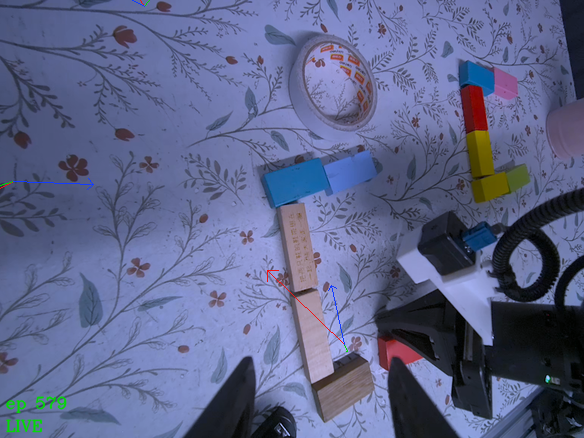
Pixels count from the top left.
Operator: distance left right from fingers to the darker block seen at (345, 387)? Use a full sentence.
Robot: The off-center distance of the darker block seen at (345, 387) from the gripper centerline is 23 mm to the right.
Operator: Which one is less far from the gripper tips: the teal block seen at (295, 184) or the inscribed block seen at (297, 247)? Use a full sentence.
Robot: Of the teal block seen at (295, 184) and the inscribed block seen at (297, 247), the one with less distance to the fingertips is the inscribed block.
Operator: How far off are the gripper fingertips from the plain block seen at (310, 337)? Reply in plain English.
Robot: Straight-line range from the fingertips to the plain block seen at (310, 337): 144 mm.
